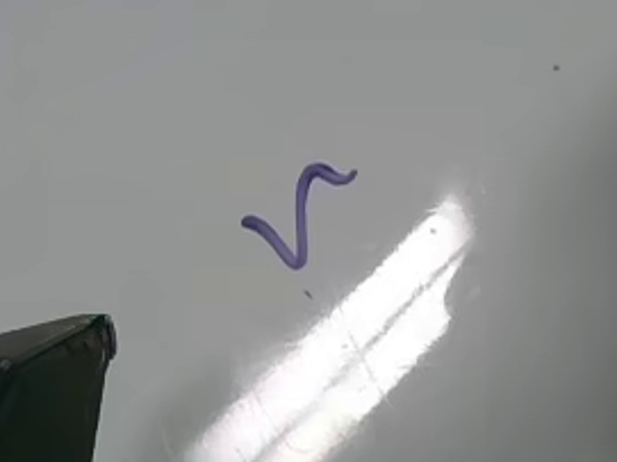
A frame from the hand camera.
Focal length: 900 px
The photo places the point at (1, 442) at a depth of seven centimetres.
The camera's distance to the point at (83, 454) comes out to nine centimetres.
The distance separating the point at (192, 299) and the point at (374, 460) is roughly four centimetres.
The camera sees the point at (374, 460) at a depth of fifteen centimetres.
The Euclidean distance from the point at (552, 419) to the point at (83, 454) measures nine centimetres.
